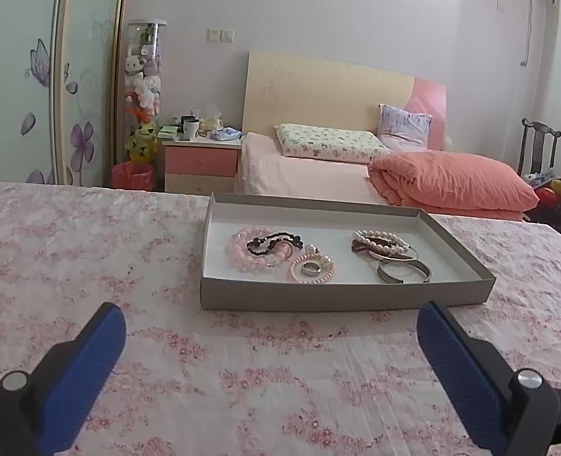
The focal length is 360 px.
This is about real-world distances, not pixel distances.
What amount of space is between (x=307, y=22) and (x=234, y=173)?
1120 mm

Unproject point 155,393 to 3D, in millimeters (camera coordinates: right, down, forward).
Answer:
(-87, 117, 220)

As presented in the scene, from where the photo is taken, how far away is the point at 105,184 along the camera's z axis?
6.970ft

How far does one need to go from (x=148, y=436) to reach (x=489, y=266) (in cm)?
47.0

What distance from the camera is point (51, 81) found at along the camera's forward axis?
3.981 ft

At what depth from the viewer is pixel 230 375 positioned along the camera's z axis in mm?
248

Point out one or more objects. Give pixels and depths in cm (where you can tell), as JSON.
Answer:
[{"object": "coral duvet", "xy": [453, 182], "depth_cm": 128.5}, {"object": "pink nightstand", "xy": [200, 165], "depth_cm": 202.6}, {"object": "shallow grey tray", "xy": [344, 295], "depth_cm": 32.1}, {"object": "silver bangle", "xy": [404, 271]}]

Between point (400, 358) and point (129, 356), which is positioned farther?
point (400, 358)

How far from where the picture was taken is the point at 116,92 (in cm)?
205.6

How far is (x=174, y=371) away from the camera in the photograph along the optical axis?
242mm

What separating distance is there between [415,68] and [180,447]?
105.77 inches

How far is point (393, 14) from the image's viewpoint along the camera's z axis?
2.090 m

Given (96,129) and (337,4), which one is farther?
(337,4)

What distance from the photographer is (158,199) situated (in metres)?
0.518

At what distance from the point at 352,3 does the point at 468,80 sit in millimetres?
1126

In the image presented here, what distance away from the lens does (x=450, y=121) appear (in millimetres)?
2503

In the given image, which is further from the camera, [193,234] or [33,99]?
[33,99]

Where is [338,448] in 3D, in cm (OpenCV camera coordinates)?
(3.9, 14.5, 19.9)
